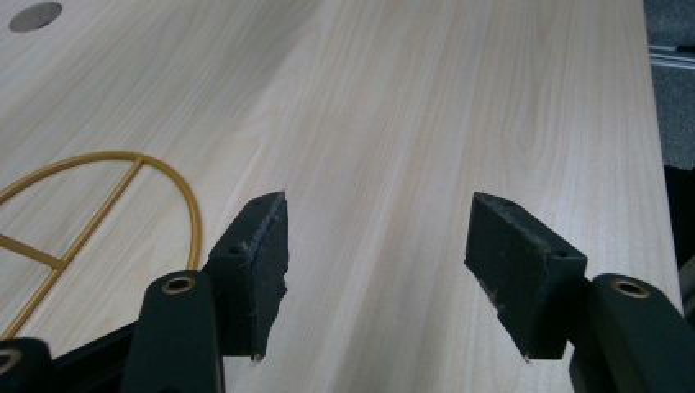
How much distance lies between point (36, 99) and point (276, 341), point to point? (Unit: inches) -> ~11 in.
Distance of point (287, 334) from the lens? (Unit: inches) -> ~7 in.
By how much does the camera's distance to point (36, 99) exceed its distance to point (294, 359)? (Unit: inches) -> ~4 in.
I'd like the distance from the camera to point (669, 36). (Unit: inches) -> ~47 in.
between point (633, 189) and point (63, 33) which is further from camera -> Point (63, 33).
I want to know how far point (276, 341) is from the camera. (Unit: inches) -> ~7 in.
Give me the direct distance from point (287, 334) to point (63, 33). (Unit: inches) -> ~14 in.
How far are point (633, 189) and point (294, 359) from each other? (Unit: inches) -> ~8 in.
